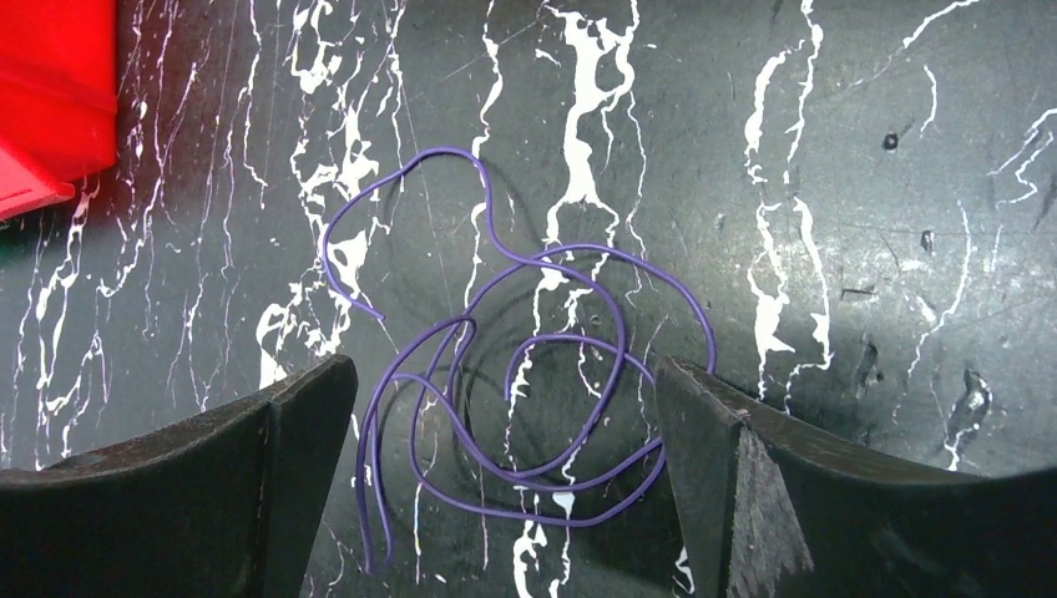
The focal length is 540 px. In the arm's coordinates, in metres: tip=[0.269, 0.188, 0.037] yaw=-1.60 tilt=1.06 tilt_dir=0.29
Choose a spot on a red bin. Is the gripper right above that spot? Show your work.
Red bin: at (56, 31)
Going straight down, the gripper lands at: (543, 366)
Offset right in the image ~ -0.258 m
Offset up in the image ~ 0.171 m
Image right, in the arm's axes = (cos(yaw), sin(yaw)) = (cos(-1.60), sin(-1.60)) = (-0.029, -1.000)
Image up, in the arm's axes = (-sin(yaw), cos(yaw)) = (1.000, -0.029)
Move = offset right * image right + offset up * image up = -0.258 * (-0.029, -1.000) + 0.171 * (1.000, -0.029) = (0.178, 0.253) m
Target = tip + move = (0.269, 0.188) + (0.178, 0.253) = (0.447, 0.441) m
Distance to move = sqrt(0.178**2 + 0.253**2) = 0.309 m
Lined up (within 0.02 m)? 0.309 >= 0.02, so no
